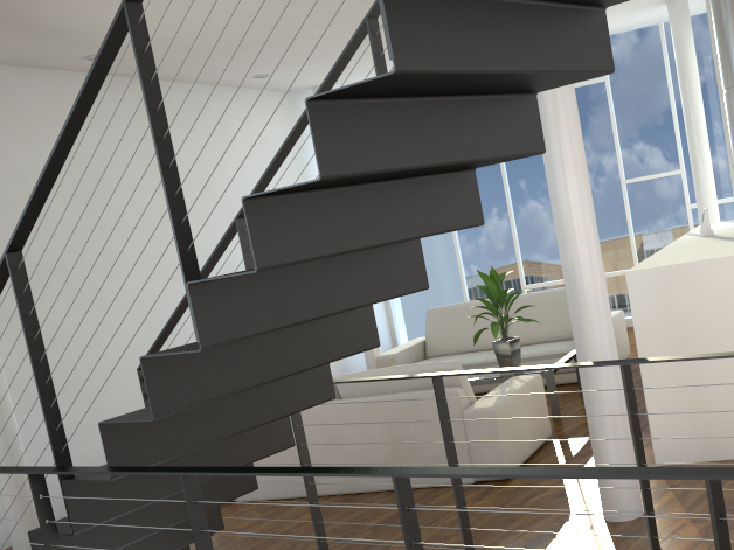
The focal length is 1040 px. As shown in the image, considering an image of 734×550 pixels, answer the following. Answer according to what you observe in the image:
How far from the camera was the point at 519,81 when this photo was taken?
2.52m

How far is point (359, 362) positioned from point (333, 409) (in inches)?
160

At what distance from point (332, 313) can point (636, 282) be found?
1.83 meters

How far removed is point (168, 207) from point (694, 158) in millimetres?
5615

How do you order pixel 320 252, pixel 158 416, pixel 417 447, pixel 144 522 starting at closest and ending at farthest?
pixel 320 252 → pixel 158 416 → pixel 144 522 → pixel 417 447

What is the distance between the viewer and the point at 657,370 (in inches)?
168

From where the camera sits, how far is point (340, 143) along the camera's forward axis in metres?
2.25

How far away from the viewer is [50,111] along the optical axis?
601 cm

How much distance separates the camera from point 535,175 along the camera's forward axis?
8904 millimetres

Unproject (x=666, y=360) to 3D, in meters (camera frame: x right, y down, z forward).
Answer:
(0.83, 0.23, 2.80)

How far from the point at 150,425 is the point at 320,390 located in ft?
2.29

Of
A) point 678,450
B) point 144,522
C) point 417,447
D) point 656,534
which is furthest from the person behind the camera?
point 417,447

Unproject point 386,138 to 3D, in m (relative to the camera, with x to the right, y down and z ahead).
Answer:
(0.05, -0.31, 2.37)

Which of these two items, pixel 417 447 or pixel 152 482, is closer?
pixel 152 482

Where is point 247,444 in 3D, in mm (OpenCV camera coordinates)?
(-410, 581, 3561)

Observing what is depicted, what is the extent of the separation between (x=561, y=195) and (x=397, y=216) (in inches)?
42.0

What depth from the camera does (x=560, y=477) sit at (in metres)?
1.85

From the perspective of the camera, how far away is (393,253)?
3109 mm

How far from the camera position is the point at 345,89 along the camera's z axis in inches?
84.0

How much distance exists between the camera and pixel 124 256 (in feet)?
20.9

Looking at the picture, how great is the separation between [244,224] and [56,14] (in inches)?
72.2

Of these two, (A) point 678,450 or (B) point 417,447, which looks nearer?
(A) point 678,450

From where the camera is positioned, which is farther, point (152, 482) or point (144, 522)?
point (144, 522)
